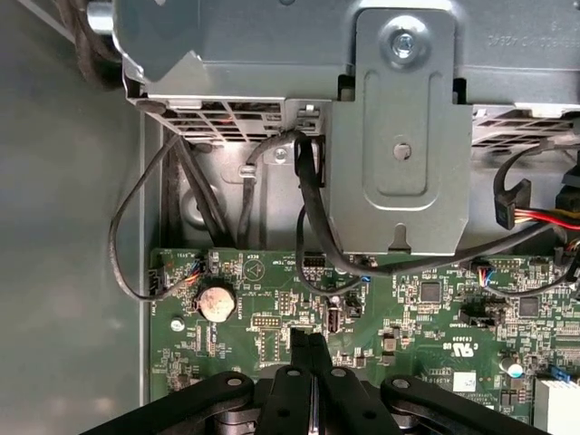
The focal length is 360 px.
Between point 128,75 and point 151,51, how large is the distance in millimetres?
52

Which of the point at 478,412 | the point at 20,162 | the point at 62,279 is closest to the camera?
the point at 478,412

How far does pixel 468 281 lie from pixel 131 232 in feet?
0.628

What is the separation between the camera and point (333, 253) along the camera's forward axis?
14.0 cm

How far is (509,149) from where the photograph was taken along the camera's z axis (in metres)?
0.211

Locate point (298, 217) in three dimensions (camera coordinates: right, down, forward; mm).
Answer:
(6, -4, 221)

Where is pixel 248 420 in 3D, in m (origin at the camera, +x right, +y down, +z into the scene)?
(-0.011, 0.056, 0.102)

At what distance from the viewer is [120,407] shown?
181 millimetres

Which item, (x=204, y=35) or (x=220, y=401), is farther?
(x=204, y=35)

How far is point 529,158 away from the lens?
8.64 inches

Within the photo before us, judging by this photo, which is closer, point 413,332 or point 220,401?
point 220,401

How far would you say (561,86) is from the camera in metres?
0.125

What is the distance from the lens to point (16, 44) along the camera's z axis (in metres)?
0.109

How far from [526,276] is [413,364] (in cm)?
8.4

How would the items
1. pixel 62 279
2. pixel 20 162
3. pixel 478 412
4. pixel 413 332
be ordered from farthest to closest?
1. pixel 413 332
2. pixel 62 279
3. pixel 20 162
4. pixel 478 412

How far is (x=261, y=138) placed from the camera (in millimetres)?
199

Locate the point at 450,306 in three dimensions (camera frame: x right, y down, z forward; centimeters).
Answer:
(9.5, 4.8, 20.9)

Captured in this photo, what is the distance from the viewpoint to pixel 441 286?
209mm

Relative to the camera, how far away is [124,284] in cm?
17.0

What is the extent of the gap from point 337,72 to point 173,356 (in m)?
0.178

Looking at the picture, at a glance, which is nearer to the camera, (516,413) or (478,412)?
(478,412)

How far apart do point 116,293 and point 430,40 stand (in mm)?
172

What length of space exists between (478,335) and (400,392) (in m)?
0.136
